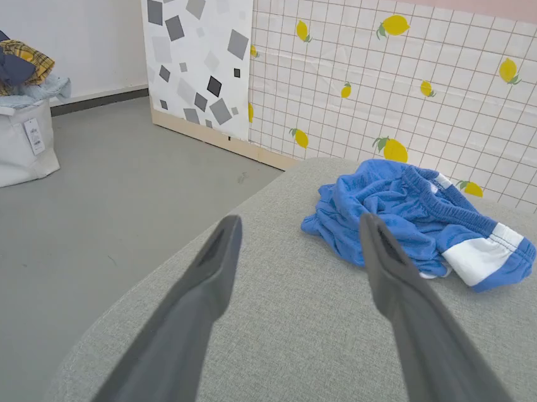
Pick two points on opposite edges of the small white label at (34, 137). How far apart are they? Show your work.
Real size ≈ 10.6 cm
Opposite edges: (29, 120), (40, 152)
Size in the image = sqrt((40 - 29)^2 + (152 - 120)^2) = 34 px
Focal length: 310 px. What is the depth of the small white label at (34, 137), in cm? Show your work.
Depth = focal length * real size / size in the image = 310 * 10.6 / 34 = 96.6 cm
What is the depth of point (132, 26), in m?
1.614
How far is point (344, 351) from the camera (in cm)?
23.2
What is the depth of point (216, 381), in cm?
21.2
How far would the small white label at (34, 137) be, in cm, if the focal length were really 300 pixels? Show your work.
Depth = focal length * real size / size in the image = 300 * 10.6 / 34 = 93.5 cm
